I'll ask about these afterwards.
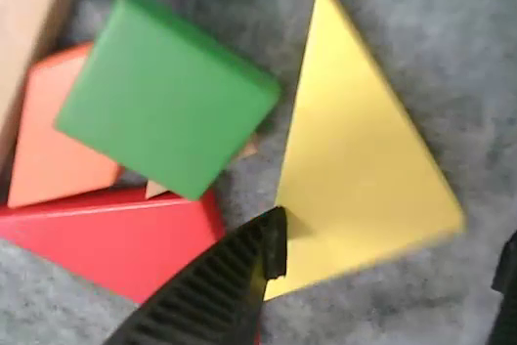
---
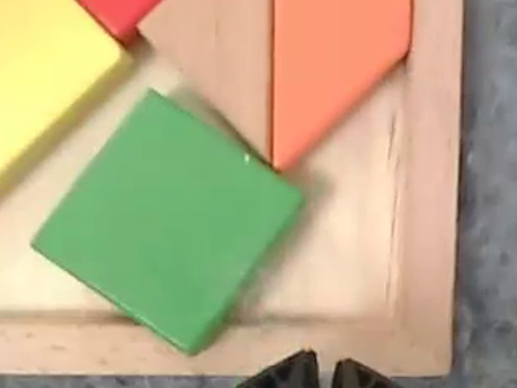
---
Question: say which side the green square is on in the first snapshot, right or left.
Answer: Left.

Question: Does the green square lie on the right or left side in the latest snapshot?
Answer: Left.

